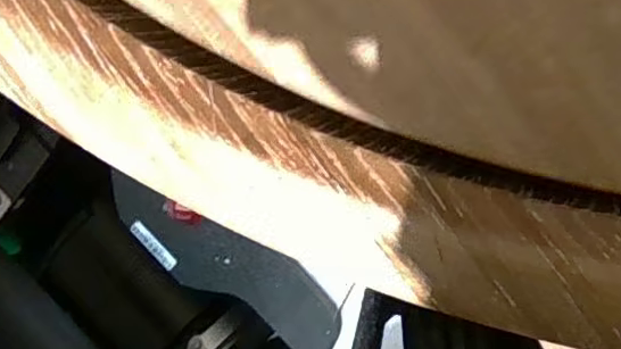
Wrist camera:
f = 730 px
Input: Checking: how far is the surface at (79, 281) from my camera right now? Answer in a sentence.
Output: It's about 64.7 centimetres away.
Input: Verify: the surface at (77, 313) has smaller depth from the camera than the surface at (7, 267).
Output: no
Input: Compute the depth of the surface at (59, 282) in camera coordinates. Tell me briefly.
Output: Roughly 65.3 centimetres.
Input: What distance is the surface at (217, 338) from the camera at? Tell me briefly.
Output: 63.9 centimetres from the camera.
